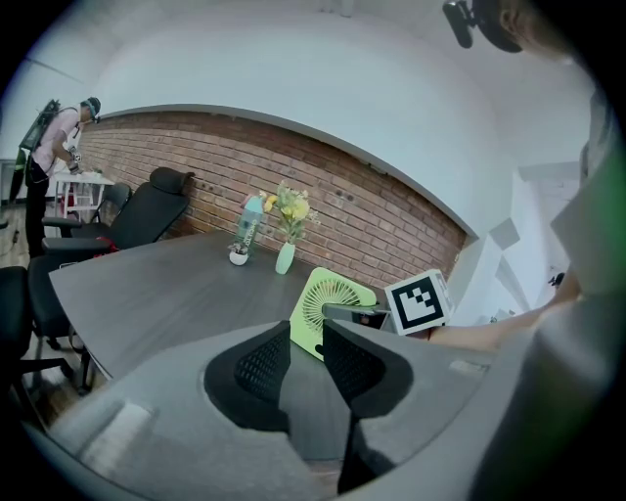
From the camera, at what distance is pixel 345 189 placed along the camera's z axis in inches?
31.97

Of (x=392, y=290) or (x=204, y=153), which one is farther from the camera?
(x=204, y=153)

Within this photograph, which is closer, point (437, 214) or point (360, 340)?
point (360, 340)

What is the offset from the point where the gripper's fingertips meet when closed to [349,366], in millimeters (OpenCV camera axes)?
(15, 19, -34)

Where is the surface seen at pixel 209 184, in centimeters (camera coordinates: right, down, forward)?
(-62.7, -39.7, 76.0)

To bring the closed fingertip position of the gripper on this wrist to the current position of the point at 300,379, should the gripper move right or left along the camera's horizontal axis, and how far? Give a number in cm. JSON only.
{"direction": "left", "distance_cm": 2.7}

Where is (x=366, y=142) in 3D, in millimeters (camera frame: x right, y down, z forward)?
(278, -548, 637)

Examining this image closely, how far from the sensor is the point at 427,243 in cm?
89.9

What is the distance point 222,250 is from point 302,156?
659 mm

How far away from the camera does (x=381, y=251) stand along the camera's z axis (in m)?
0.896

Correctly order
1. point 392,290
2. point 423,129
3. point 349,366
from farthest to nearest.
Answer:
point 423,129, point 392,290, point 349,366

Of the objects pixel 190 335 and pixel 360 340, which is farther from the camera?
pixel 190 335

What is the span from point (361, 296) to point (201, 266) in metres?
0.442

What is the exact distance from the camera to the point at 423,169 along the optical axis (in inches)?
26.38

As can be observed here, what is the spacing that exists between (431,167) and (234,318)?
3.755ft

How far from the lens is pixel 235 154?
2.411ft

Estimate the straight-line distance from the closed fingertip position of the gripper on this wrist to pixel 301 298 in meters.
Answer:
0.183

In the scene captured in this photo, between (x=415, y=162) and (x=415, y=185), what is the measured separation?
129mm

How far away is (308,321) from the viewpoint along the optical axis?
0.272 m

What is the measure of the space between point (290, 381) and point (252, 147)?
3.368 feet

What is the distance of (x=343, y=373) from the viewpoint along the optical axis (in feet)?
0.262

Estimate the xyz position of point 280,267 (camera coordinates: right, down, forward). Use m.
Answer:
(-0.125, 0.074, 0.569)

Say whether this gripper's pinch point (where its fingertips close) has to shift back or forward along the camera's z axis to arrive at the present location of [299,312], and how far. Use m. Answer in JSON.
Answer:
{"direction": "forward", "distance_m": 0.172}

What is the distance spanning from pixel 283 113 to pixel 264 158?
10.53 inches

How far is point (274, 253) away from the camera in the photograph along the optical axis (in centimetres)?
78.8

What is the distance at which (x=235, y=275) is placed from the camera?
42.9 cm

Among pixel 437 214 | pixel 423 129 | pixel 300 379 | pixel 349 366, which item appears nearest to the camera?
pixel 349 366
